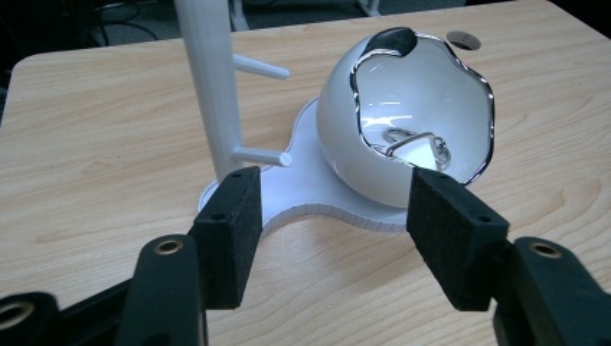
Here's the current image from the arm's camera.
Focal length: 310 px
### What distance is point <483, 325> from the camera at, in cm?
22.1cm.

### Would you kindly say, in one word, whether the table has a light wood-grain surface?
Yes

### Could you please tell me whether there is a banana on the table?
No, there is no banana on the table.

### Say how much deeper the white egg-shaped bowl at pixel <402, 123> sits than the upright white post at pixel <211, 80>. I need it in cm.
13.9cm.

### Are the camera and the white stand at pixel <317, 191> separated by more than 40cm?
No.

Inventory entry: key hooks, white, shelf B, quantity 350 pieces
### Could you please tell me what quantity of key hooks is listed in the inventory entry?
The listed quantity of key hooks is 350 pieces.

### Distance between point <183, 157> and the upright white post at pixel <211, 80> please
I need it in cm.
15.8cm.

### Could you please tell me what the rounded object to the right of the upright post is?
A white bowl with a silver rim

